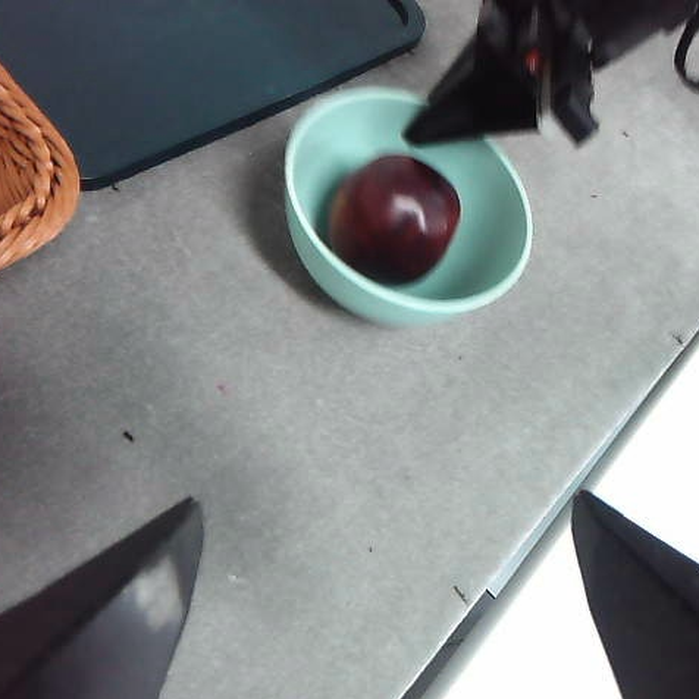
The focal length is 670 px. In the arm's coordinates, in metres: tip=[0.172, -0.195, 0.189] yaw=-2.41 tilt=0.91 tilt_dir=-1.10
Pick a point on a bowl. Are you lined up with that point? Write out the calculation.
Bowl: pixel (489, 281)
Spot straight below the gripper: (259, 627)
Gap right in the picture: about 0.089 m
Gap up in the picture: about 0.154 m
Picture right, in the arm's axes = (cos(yaw), sin(yaw)) = (cos(-2.41), sin(-2.41)) = (-0.744, -0.668)
Picture up, in the arm's axes = (-sin(yaw), cos(yaw)) = (0.668, -0.744)
Move = gap right * picture right + gap up * picture up = 0.089 * (-0.744, -0.668) + 0.154 * (0.668, -0.744) = (0.037, -0.174) m
New position = tip + move = (0.172, -0.195) + (0.037, -0.174) = (0.209, -0.369) m
Length of the move = sqrt(0.037^2 + (-0.174)^2) = 0.178 m
Lined up (within 0.02 m)? 0.178 >= 0.02, so no
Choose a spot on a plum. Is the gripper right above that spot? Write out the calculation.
Plum: pixel (397, 219)
Spot straight below the gripper: (259, 627)
Gap right in the picture: about 0.040 m
Gap up in the picture: about 0.171 m
Picture right, in the arm's axes = (cos(yaw), sin(yaw)) = (cos(-2.41), sin(-2.41)) = (-0.744, -0.668)
Picture up, in the arm's axes = (-sin(yaw), cos(yaw)) = (0.668, -0.744)
Move = gap right * picture right + gap up * picture up = 0.040 * (-0.744, -0.668) + 0.171 * (0.668, -0.744) = (0.084, -0.154) m
New position = tip + move = (0.172, -0.195) + (0.084, -0.154) = (0.256, -0.349) m
Length of the move = sqrt(0.084^2 + (-0.154)^2) = 0.175 m
Lined up (within 0.02 m)? 0.175 >= 0.02, so no
